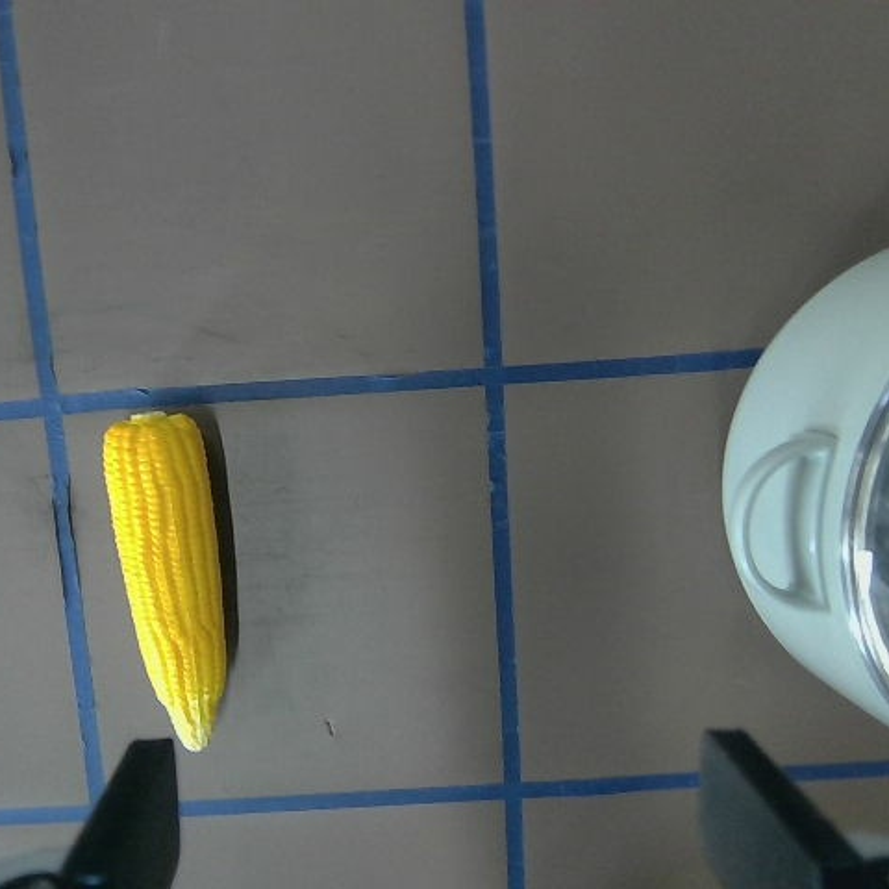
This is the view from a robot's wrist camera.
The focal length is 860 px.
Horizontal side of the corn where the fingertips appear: right
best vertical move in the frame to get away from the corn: down
